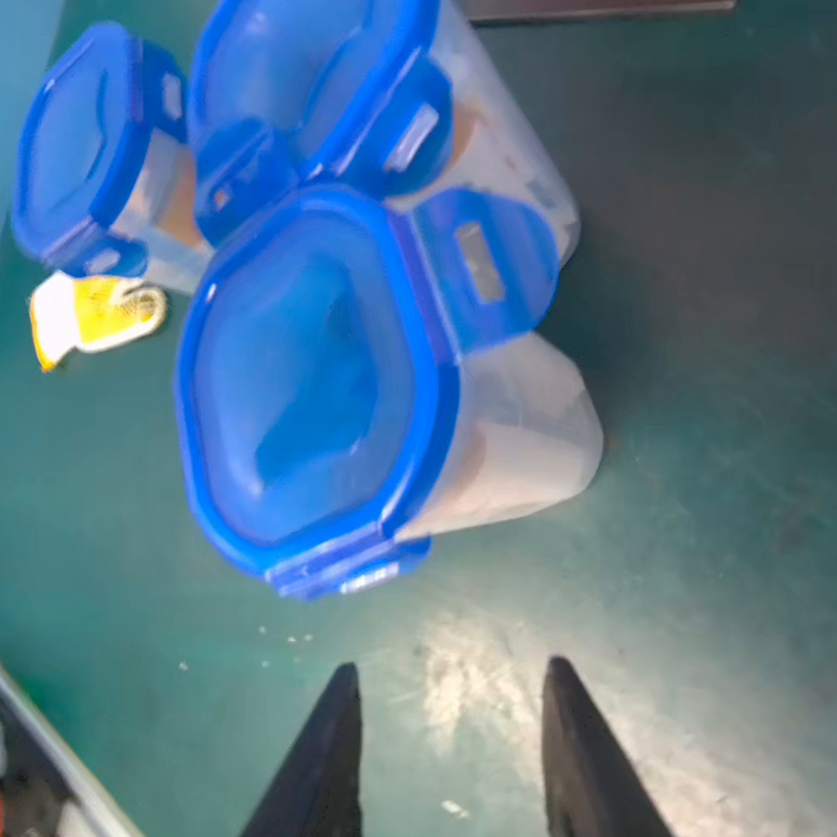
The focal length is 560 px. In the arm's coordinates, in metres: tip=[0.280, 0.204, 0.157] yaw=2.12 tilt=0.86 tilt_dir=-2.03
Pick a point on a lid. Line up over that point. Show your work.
Lid: pixel (111, 93)
Spot straight below the gripper: (643, 606)
Gap right in the image ≈ -0.139 m
Gap up in the image ≈ 0.167 m
Image right, in the arm's axes = (cos(yaw), sin(yaw)) = (cos(2.12), sin(2.12)) = (-0.522, 0.853)
Image up, in the arm's axes = (-sin(yaw), cos(yaw)) = (-0.853, -0.522)
Move = gap right · image right + gap up · image up = -0.139 · (-0.522, 0.853) + 0.167 · (-0.853, -0.522) = (-0.070, -0.206) m
Target = tip + move = (0.280, 0.204) + (-0.070, -0.206) = (0.210, -0.002) m
Distance to move = √((-0.070)² + (-0.206)²) = 0.218 m
Already lined up (within 0.02 m)? 0.218 ≥ 0.02, so no
